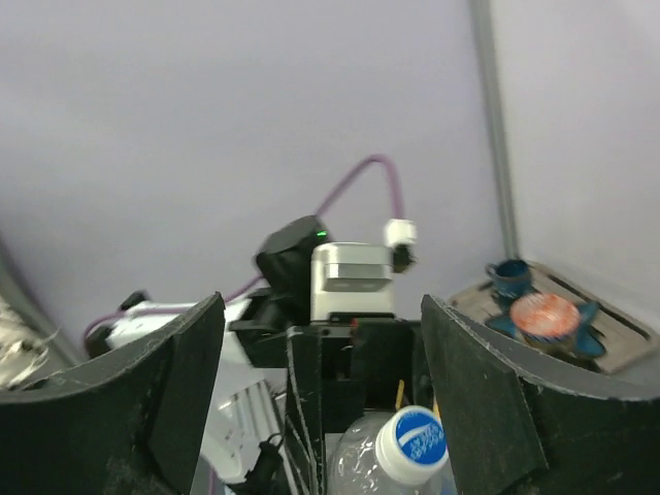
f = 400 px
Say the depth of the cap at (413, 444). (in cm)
18.1 centimeters
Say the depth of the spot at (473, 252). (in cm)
104.3 centimeters
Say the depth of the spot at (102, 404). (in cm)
6.8 centimeters
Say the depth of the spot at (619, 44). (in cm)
60.9 centimeters
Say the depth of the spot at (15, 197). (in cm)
66.8 centimeters
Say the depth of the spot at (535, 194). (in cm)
91.4 centimeters
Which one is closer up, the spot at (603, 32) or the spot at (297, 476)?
the spot at (297, 476)
